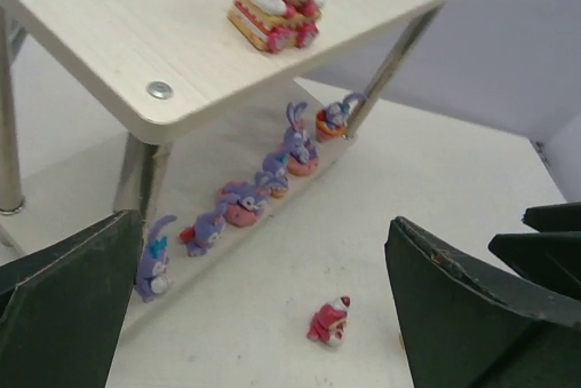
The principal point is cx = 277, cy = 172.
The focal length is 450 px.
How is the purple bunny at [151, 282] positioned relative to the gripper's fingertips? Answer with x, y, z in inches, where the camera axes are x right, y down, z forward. (-4.4, 3.4, 10.6)
